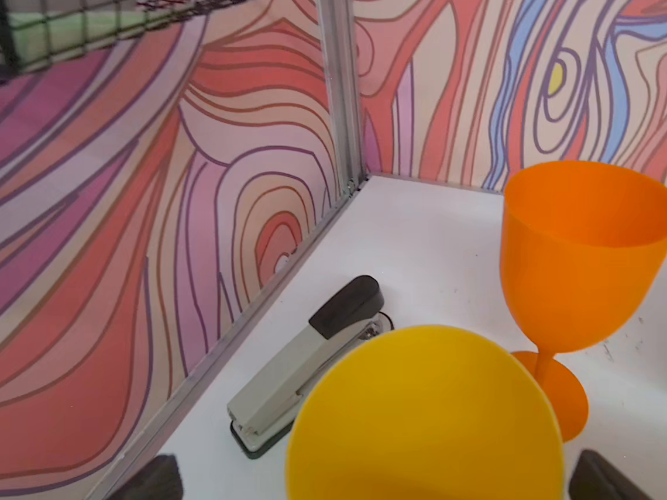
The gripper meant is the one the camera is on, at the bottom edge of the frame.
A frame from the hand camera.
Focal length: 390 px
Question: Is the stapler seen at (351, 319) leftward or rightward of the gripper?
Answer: left

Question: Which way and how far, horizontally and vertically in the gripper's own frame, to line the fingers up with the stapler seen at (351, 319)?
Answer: left: 0.011 m, then down: 0.093 m

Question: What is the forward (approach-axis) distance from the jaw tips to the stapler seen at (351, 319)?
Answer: 0.197 m

